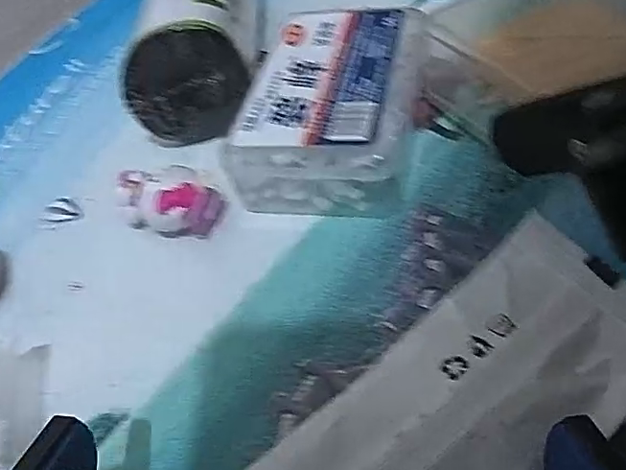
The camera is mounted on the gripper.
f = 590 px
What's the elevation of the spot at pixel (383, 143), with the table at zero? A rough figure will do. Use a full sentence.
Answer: Relative to the table, the height of the spot at pixel (383, 143) is 2 cm.
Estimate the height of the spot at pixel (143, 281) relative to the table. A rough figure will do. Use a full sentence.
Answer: Measured up from the table, the spot at pixel (143, 281) is at 0 cm.
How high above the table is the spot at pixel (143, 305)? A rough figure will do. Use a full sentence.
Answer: The spot at pixel (143, 305) is 0 cm above the table.
